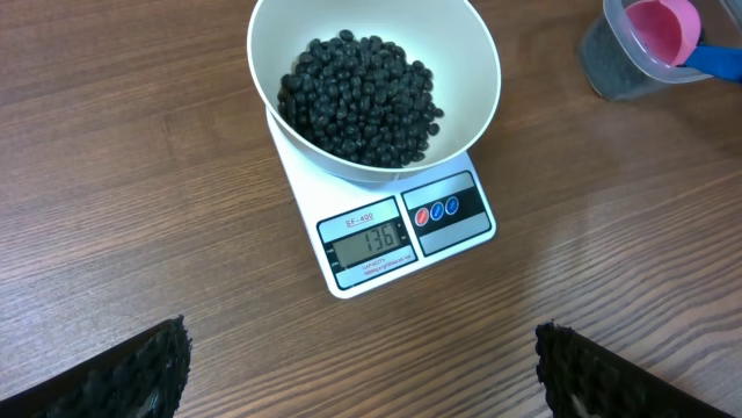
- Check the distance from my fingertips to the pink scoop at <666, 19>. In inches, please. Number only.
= 16.8
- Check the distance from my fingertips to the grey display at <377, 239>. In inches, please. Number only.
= 7.9
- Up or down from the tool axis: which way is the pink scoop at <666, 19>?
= up
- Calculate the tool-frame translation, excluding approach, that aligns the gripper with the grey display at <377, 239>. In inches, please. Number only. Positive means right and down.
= [0.2, 3.1]
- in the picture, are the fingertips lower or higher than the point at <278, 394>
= higher
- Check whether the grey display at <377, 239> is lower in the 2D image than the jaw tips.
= no
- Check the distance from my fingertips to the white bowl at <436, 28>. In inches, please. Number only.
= 10.7
